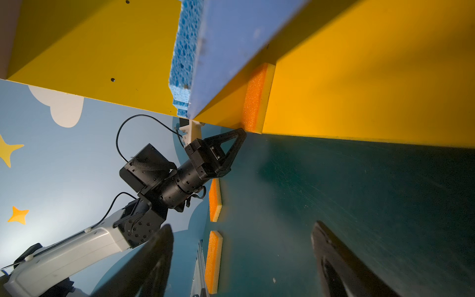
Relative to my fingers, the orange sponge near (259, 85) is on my right.
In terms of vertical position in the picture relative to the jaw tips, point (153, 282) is further down.
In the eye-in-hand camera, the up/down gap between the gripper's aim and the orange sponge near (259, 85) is 3.1cm up.
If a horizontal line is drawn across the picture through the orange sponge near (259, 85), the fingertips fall below it.
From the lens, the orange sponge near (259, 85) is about 30.0cm away.
